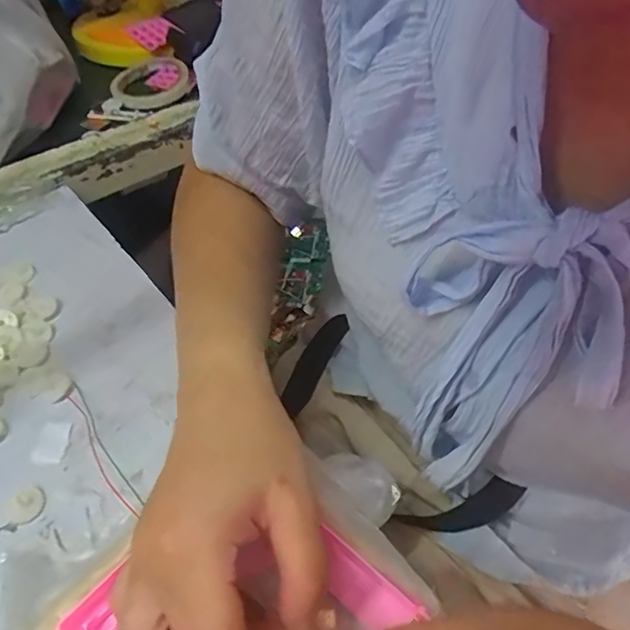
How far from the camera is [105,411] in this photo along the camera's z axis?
0.371m

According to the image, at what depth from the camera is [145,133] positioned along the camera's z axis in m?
0.579

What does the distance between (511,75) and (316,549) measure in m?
0.205

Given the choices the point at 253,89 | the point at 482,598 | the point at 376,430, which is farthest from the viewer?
the point at 376,430

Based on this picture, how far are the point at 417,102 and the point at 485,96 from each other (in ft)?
0.121

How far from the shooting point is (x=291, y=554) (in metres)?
0.218

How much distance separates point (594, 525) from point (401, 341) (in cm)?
19.5

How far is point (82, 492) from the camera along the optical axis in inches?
13.34

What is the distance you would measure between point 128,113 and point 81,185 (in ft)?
0.384

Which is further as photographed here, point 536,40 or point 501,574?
point 501,574

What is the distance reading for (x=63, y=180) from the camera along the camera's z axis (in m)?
0.537

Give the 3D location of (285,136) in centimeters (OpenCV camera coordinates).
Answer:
(-1.8, -11.0, 32.7)

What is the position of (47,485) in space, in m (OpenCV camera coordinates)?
(-0.171, 0.109, 0.341)

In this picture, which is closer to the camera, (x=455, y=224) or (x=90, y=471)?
(x=455, y=224)

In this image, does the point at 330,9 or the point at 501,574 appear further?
the point at 501,574

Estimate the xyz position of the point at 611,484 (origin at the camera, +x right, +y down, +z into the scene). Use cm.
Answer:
(14.9, 8.6, 26.8)

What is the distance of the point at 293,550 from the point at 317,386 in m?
0.244

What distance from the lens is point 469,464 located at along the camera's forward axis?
0.290 metres

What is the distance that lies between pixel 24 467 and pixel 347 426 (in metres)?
0.231

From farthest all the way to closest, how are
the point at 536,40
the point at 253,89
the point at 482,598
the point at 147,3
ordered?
the point at 147,3
the point at 482,598
the point at 253,89
the point at 536,40

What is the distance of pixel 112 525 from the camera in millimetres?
317

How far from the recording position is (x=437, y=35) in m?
0.222

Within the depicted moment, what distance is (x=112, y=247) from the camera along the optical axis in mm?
474
